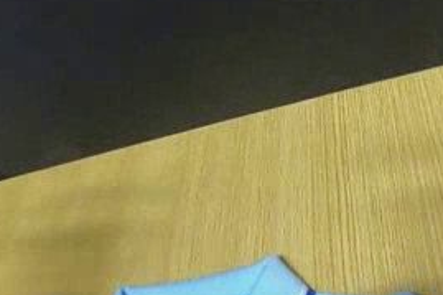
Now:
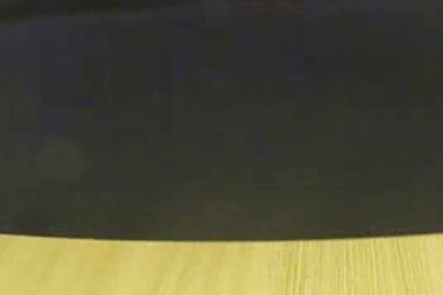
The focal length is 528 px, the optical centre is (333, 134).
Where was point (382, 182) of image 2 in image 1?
[413, 0]
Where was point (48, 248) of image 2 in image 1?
[67, 173]
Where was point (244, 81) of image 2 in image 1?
out of view
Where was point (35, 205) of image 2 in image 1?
[34, 132]
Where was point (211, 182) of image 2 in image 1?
[205, 49]
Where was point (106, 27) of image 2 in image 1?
out of view
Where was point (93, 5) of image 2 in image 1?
out of view
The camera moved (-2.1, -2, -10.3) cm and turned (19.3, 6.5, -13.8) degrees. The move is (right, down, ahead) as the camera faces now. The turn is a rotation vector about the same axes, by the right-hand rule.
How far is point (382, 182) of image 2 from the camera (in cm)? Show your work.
Same point in image 1: (413, 0)
Lens distortion: too large to triangulate
Estimated depth ≈ 47.6 cm
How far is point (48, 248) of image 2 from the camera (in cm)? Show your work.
Same point in image 1: (67, 173)
Lens distortion: too large to triangulate
Estimated depth ≈ 53.6 cm
